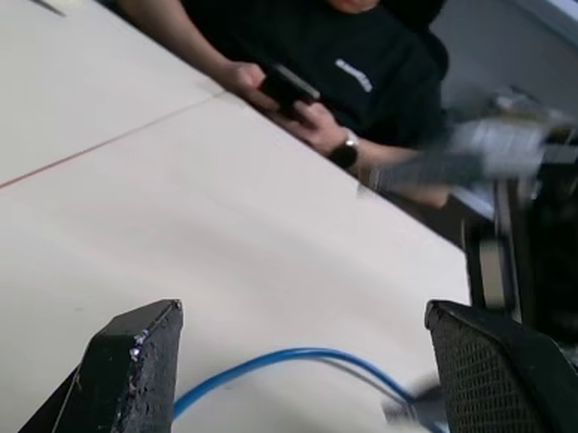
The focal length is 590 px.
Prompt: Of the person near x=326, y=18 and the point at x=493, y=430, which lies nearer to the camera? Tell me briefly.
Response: The point at x=493, y=430 is nearer the lens.

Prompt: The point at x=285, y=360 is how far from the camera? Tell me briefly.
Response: The point at x=285, y=360 sits about 0.30 m away.

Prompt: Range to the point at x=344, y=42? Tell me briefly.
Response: It's about 1.07 m away.

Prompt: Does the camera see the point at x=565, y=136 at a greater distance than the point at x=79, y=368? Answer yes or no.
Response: Yes

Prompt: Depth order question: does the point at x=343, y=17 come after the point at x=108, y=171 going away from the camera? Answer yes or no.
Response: Yes

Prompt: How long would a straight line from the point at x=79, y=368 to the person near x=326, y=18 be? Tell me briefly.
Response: ~1.06 m

